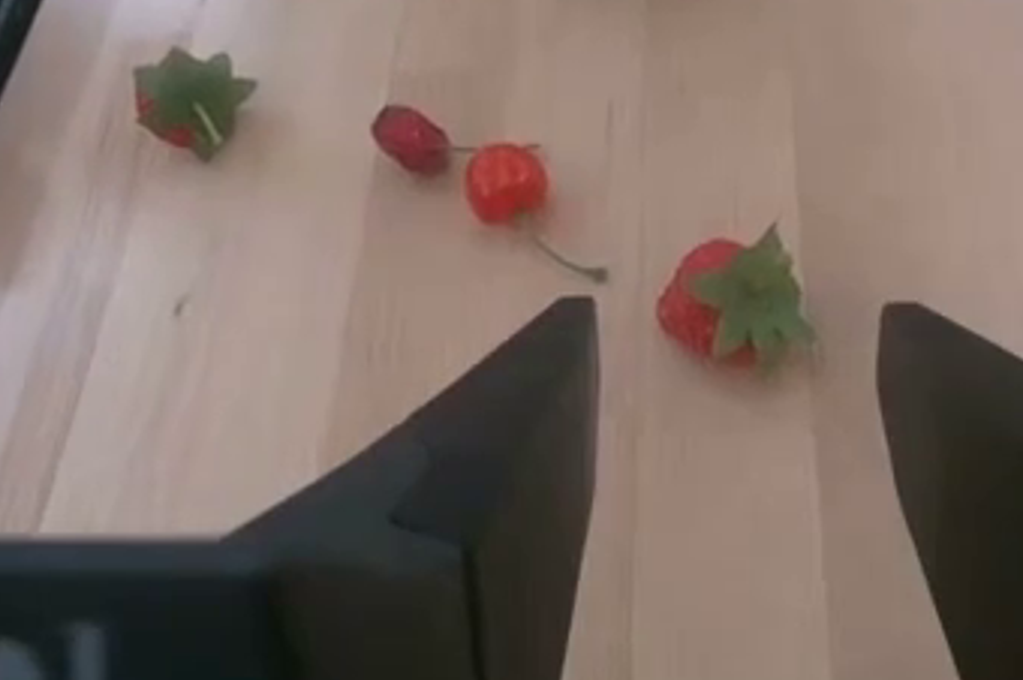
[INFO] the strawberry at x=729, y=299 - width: 3.7 cm
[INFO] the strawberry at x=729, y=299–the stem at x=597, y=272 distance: 5.7 cm
